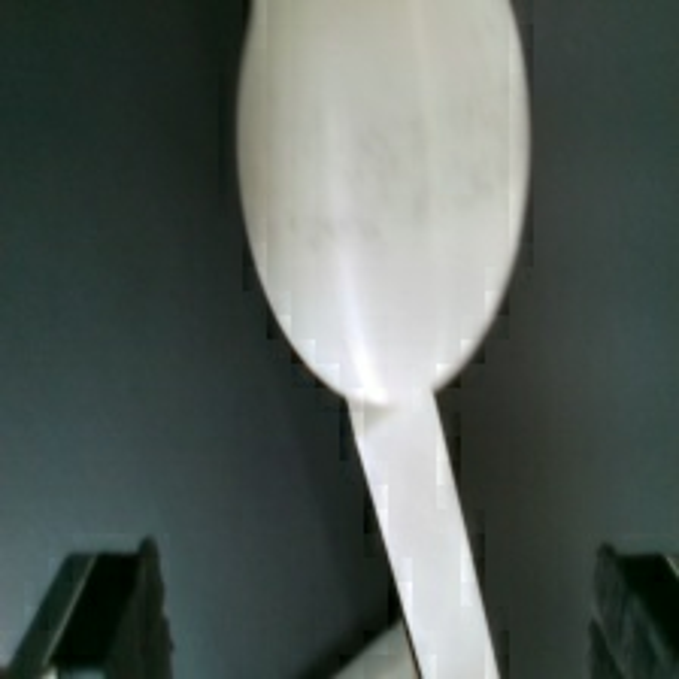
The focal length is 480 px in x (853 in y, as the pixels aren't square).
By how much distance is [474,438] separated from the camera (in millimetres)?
159

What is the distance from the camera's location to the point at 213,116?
0.412 feet

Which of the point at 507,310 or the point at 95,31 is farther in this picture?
the point at 507,310

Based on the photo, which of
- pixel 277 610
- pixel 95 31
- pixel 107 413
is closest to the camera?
pixel 95 31

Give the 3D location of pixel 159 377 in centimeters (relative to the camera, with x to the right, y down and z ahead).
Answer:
(-5.3, 0.7, 13.8)

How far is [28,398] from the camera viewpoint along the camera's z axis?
0.13 m

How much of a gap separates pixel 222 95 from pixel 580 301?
0.379 ft

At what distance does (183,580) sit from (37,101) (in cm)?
8.8

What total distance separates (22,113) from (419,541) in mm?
117

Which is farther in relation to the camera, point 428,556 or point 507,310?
point 507,310

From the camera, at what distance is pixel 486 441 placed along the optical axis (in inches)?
6.32

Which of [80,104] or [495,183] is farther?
[80,104]

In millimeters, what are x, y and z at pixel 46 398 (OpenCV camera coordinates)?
(-83, 10, 134)

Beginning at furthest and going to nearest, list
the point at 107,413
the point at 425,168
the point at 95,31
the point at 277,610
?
1. the point at 277,610
2. the point at 107,413
3. the point at 95,31
4. the point at 425,168

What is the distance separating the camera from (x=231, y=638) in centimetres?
16.1

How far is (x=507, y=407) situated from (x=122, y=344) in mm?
119

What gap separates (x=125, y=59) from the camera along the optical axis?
0.393 feet

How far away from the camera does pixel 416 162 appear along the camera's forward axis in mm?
78

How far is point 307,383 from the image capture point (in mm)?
146

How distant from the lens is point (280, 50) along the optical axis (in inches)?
3.28

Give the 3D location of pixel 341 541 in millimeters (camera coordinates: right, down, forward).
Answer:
(-1, 39, 160)
